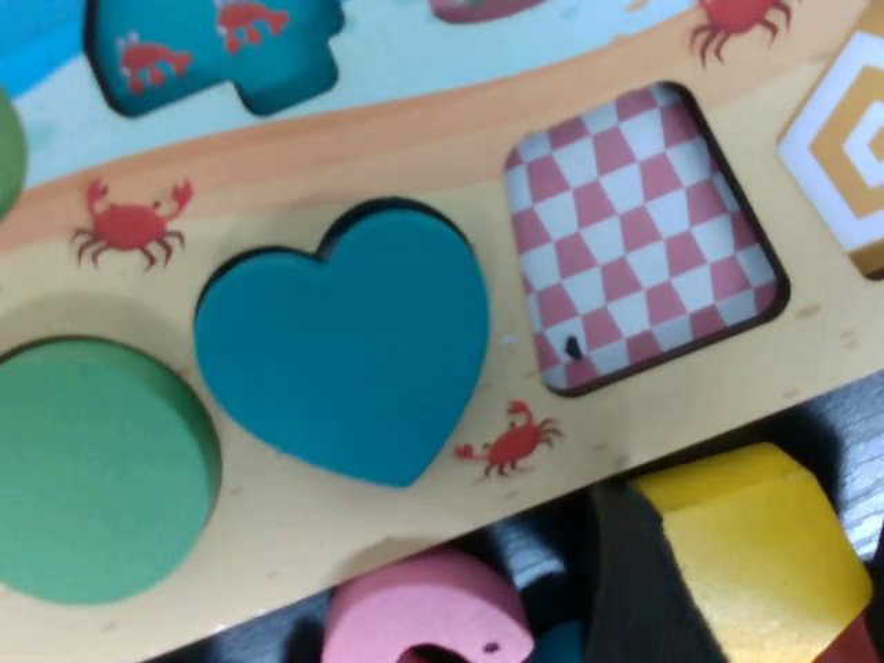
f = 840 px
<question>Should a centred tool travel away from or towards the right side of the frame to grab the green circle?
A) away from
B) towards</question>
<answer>A</answer>
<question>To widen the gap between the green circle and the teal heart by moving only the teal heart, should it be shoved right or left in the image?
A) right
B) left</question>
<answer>A</answer>
